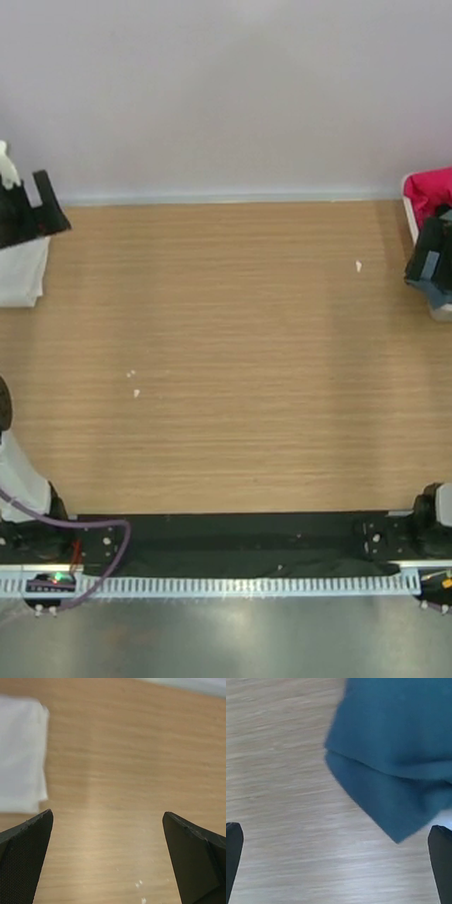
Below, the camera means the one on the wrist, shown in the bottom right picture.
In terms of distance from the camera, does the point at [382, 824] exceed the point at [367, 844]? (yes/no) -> no
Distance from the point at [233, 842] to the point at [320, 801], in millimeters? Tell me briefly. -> They're about 205 mm apart.
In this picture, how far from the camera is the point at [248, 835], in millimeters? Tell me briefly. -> It's roughly 359 mm from the lens.
